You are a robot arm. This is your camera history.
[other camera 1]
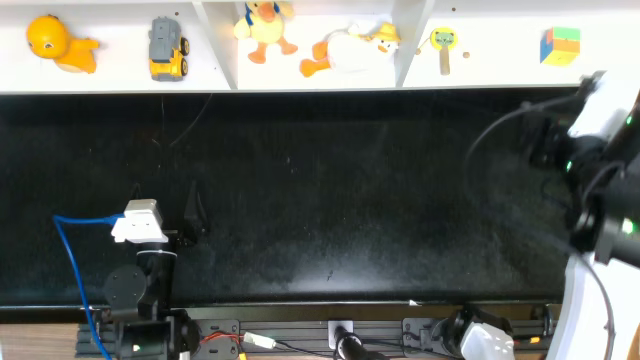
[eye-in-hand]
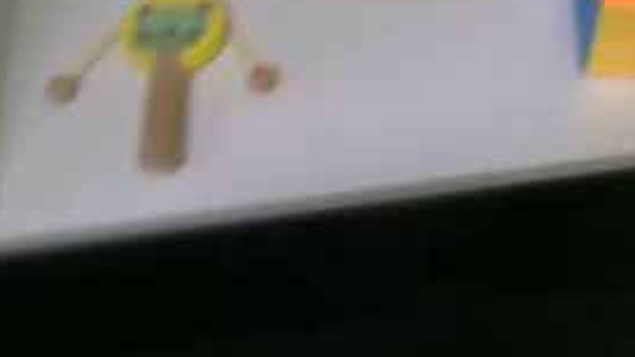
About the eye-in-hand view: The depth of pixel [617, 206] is 395 mm.
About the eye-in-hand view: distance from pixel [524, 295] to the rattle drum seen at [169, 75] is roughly 203 mm
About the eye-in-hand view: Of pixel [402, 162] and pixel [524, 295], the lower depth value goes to pixel [402, 162].
